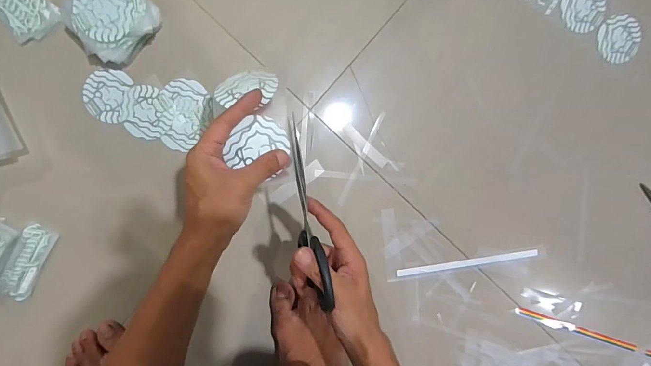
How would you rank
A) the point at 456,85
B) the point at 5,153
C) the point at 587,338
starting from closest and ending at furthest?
the point at 5,153 → the point at 456,85 → the point at 587,338

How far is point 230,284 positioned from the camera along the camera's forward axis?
49.1 centimetres

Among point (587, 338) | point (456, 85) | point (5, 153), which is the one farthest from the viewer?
point (587, 338)

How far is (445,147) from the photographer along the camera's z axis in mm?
537

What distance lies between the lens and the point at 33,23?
0.416 meters

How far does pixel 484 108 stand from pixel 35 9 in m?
0.603

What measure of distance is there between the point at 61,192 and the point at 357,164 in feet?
1.316

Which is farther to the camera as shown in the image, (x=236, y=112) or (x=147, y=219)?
(x=147, y=219)

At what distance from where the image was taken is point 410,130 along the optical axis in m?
0.523

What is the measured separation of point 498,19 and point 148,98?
48.9 centimetres

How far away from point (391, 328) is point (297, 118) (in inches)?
13.31

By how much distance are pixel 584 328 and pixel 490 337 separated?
0.159 m

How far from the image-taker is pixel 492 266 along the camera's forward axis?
0.561 m

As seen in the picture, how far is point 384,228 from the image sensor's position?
0.526m

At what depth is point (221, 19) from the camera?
46.9 cm

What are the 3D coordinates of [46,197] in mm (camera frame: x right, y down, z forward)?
(-368, 19, 436)

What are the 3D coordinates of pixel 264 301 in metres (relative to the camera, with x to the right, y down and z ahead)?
(-0.089, 0.172, 0.499)

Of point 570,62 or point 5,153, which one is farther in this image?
point 570,62

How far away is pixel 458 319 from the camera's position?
1.834 ft

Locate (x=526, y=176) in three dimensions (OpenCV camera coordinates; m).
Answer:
(0.297, -0.008, 0.567)

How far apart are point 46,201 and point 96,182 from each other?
6.9cm

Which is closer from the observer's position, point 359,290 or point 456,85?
point 359,290

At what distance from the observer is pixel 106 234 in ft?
1.475
